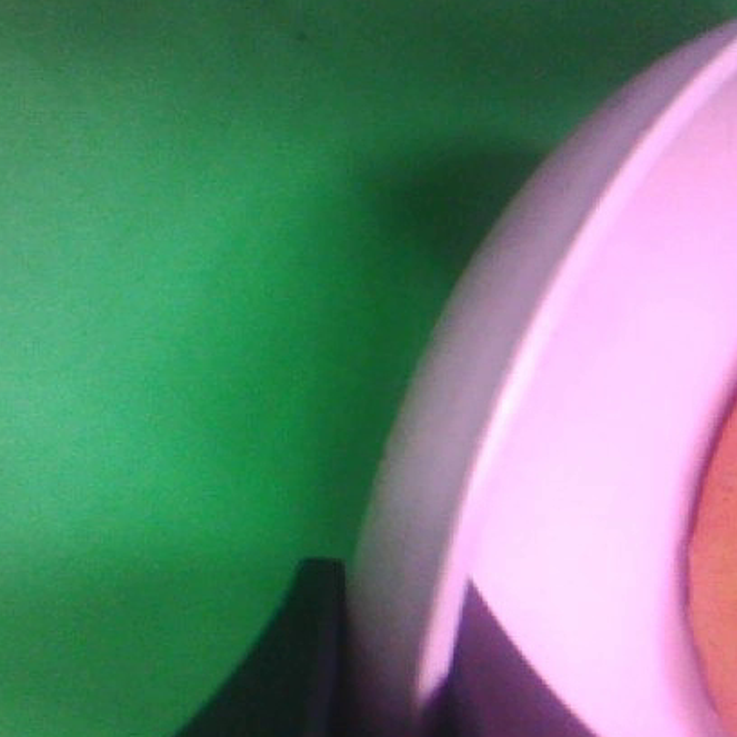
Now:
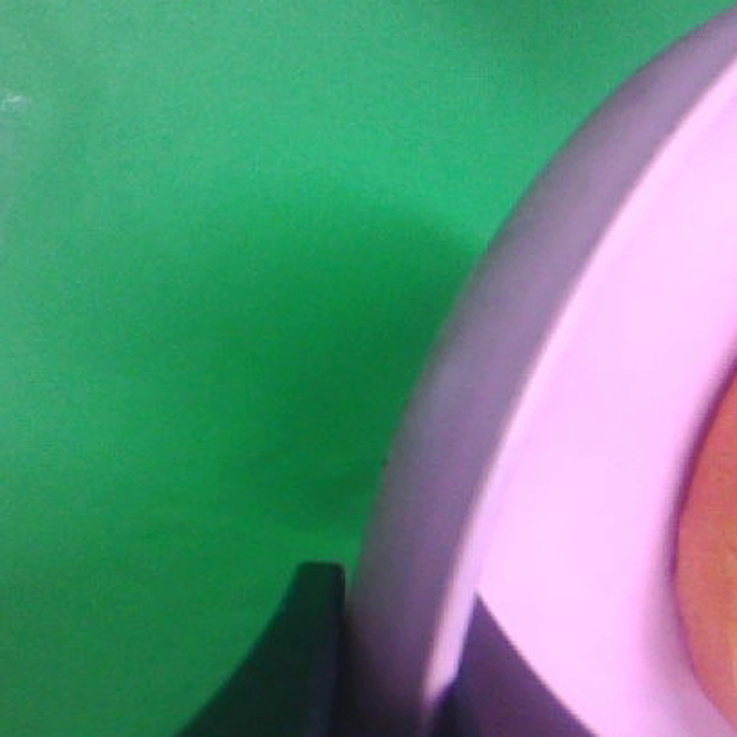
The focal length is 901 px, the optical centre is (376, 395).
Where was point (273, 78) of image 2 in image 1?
out of view
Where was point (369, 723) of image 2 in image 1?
on the gripper
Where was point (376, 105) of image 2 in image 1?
out of view
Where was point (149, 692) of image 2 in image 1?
out of view
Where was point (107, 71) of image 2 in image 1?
out of view
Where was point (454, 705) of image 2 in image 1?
on the gripper
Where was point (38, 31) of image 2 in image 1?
out of view
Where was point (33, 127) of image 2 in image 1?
out of view
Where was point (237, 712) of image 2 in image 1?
on the gripper
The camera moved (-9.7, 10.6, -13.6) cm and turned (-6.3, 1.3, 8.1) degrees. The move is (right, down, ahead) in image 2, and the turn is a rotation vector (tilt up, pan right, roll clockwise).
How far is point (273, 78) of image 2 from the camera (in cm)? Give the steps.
Match in image 1: out of view, so can't triangulate
Depth by eye ≈ 24.8 cm
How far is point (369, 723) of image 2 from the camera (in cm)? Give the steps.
Match in image 1: it moves with the camera, so can't triangulate
Depth by eye ≈ 9.1 cm
